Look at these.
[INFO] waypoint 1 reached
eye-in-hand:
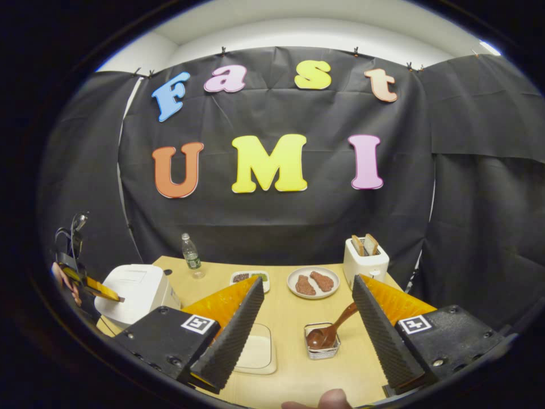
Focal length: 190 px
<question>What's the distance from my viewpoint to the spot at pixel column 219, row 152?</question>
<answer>Looks like 33.1 inches.</answer>
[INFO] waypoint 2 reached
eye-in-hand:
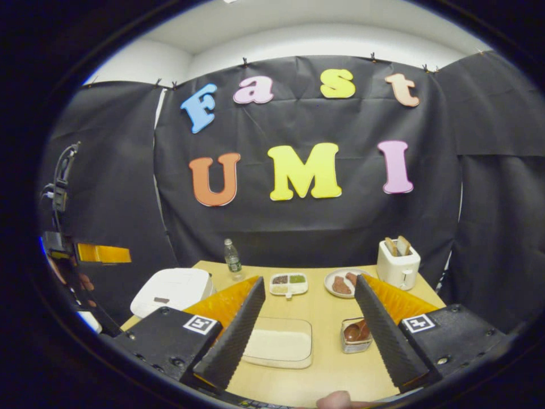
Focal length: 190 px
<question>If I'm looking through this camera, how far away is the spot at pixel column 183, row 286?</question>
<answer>I'd say 18.3 inches.</answer>
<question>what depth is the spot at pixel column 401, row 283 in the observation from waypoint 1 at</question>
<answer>35.1 inches or so.</answer>
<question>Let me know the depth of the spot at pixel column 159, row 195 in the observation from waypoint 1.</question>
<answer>33.7 inches.</answer>
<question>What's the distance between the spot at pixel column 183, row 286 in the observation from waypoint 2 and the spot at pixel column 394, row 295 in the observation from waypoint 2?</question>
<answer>I'd say 22.4 inches.</answer>
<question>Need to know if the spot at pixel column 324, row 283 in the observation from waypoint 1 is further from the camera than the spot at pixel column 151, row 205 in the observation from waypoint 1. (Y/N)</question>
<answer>N.</answer>
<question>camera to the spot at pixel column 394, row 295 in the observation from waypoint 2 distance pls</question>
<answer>Roughly 3.3 inches.</answer>
